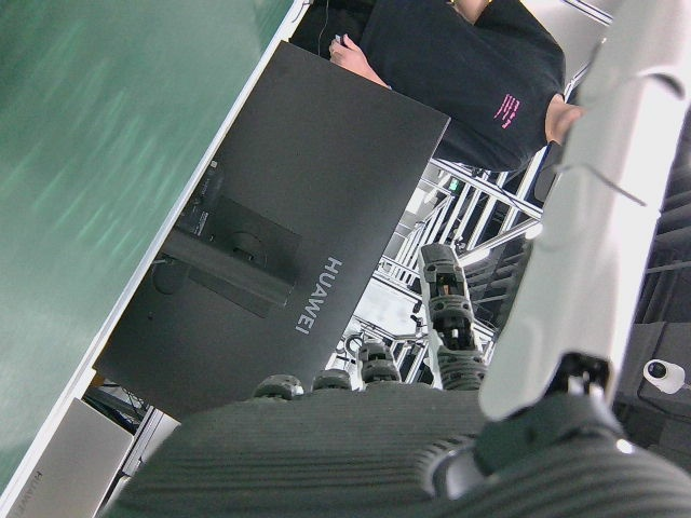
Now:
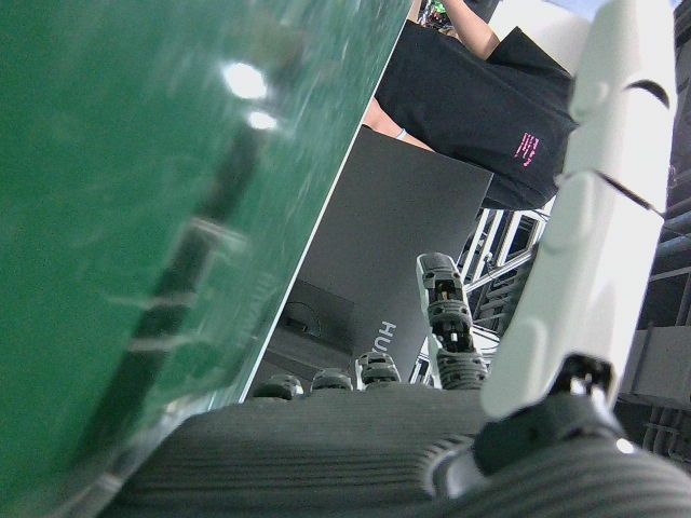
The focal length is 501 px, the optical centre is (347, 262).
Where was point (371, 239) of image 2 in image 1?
[324, 173]
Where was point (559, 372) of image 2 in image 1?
moved
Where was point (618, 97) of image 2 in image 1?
moved
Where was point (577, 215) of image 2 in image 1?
on the gripper
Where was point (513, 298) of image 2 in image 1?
on the gripper
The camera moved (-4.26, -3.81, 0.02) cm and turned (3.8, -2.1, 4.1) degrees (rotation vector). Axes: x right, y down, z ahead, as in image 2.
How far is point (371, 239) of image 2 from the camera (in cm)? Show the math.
In image 1: (324, 173)
Lens distortion: small
Corrected for the turn = (324, 173) rotated by (-3.8, 2.1, -4.1) degrees = (337, 208)
Parallax in x = 337 − 371 = -34 px
Pixels from centre = 337 − 347 = -10 px
Depth = (focal length × move right − pixels from centre × move ahead) / parallax = (501 × (-4.26) − (-10) × 0.02) / (-34) = (-2134.26 − (-0.2)) / (-34) = -2134.06 / (-34) = 62.8 cm
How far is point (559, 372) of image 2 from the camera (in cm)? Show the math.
In image 1: it moved, so can't triangulate
Depth ≈ 7.0 cm
